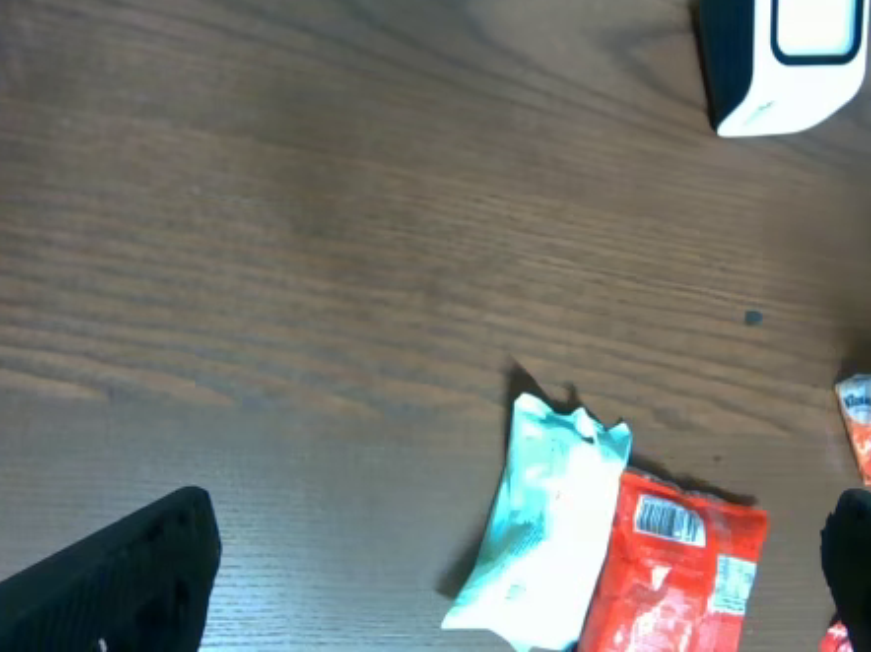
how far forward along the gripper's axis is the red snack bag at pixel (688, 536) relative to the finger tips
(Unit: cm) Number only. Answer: 19.7
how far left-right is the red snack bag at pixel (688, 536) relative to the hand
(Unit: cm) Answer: 9.9 to the right
